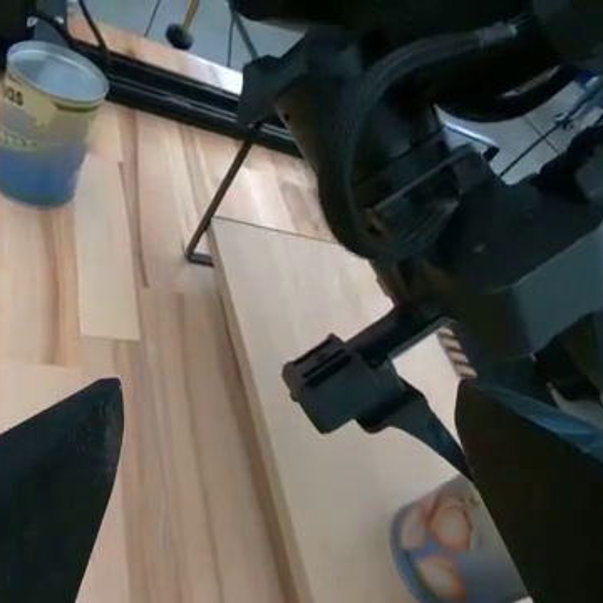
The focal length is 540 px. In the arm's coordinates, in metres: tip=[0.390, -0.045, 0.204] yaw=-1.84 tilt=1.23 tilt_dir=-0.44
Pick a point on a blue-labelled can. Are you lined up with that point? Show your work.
Blue-labelled can: pixel (56, 86)
Going straight down, the gripper lands: below the picture
Offset right in the picture ≈ -0.105 m
Offset up in the picture ≈ 0.300 m
Picture right, in the arm's axes = (cos(yaw), sin(yaw)) = (cos(-1.84), sin(-1.84)) = (-0.266, -0.964)
Picture up, in the arm's axes = (-sin(yaw), cos(yaw)) = (0.964, -0.266)
Move = offset right × picture right + offset up × picture up = -0.105 × (-0.266, -0.964) + 0.300 × (0.964, -0.266) = (0.317, 0.021) m
New position = tip + move = (0.390, -0.045) + (0.317, 0.021) = (0.707, -0.024) m
Distance to move = √(0.317² + 0.021²) = 0.318 m
Lined up (within 0.02 m)? 0.318 ≥ 0.02, so no
